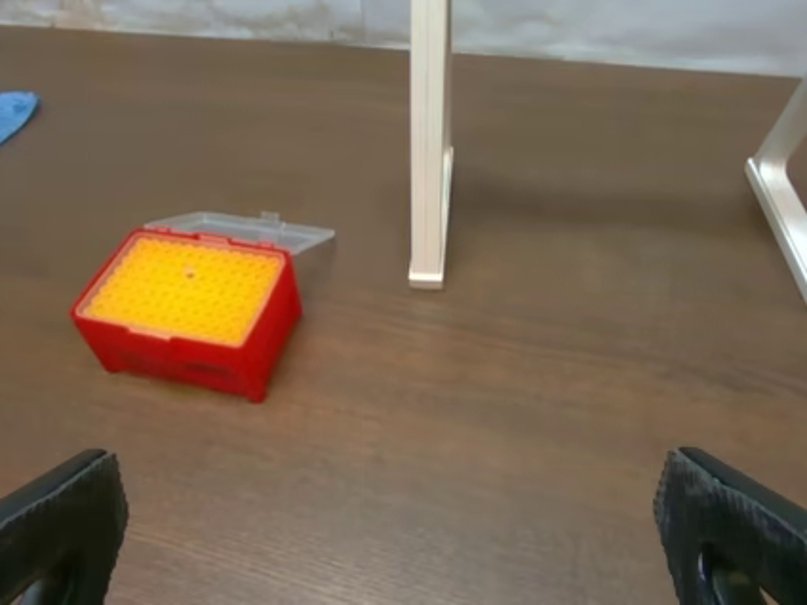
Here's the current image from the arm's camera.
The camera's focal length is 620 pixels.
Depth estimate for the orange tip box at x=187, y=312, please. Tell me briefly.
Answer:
About 15.2 in.
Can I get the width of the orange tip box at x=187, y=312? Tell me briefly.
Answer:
Somewhere near 5.3 in.
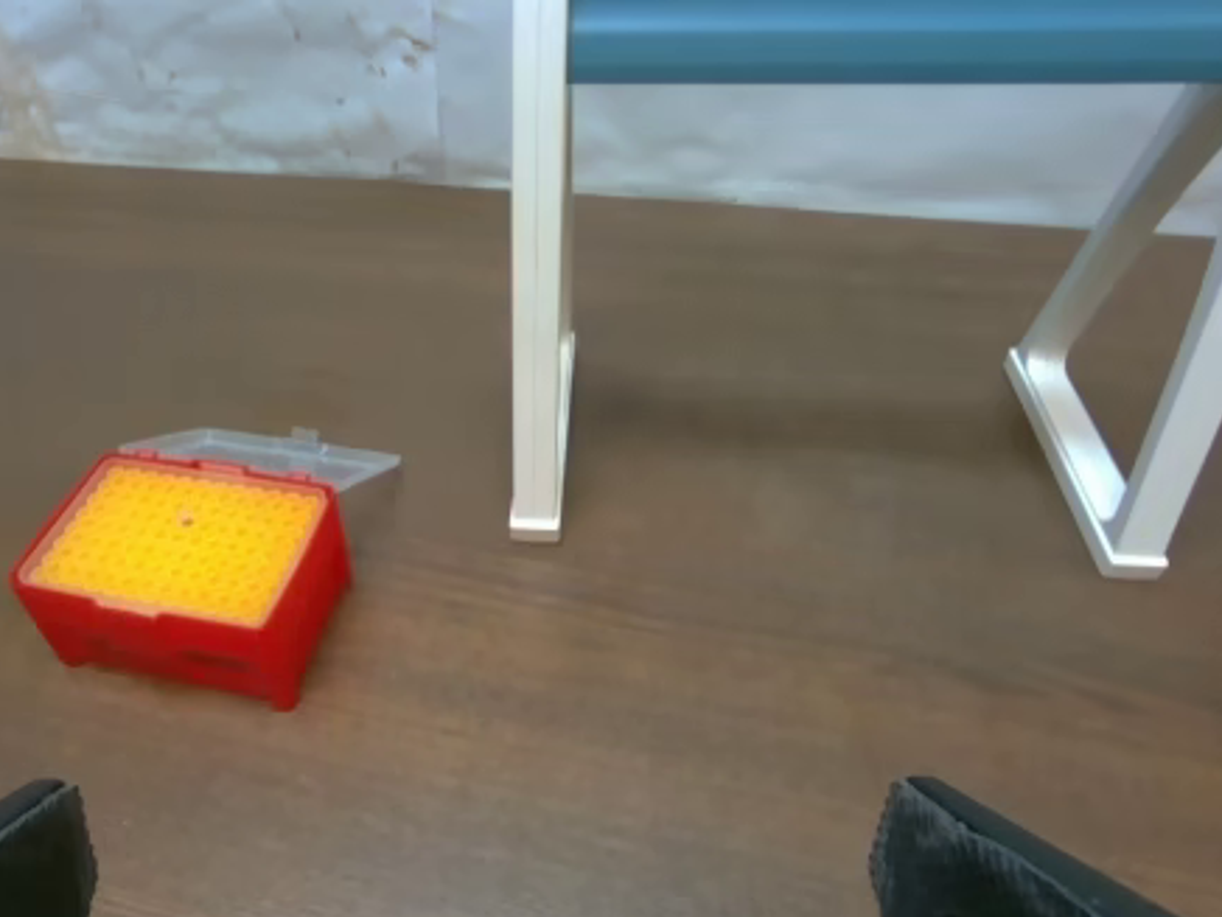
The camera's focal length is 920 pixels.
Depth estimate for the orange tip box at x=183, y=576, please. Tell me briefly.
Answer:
About 15.2 in.
